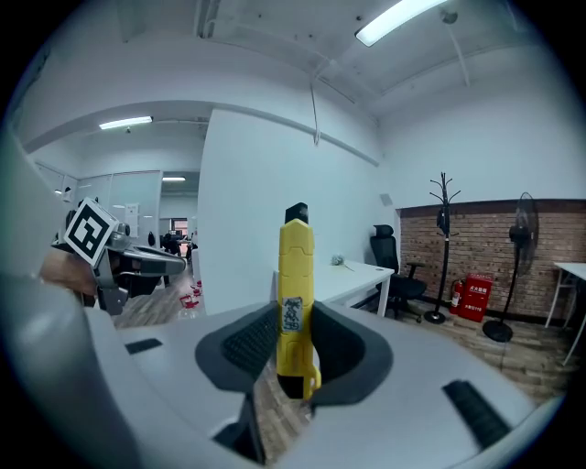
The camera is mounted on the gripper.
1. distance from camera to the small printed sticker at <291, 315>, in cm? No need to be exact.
10 cm
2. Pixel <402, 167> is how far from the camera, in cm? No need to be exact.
177 cm
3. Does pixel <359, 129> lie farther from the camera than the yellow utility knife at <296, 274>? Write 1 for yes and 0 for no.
1
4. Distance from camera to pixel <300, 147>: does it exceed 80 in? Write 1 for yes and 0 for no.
0
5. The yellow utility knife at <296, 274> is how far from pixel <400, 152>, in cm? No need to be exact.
277 cm
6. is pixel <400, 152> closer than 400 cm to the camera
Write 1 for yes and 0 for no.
1
